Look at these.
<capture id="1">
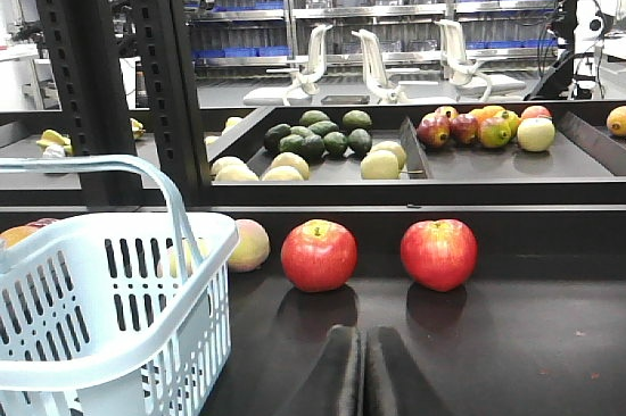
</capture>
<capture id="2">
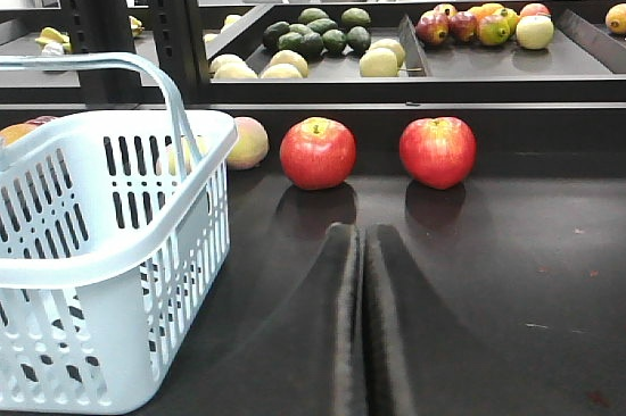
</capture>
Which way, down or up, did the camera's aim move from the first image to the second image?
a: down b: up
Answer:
a
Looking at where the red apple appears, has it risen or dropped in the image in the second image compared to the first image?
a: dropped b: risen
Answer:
b
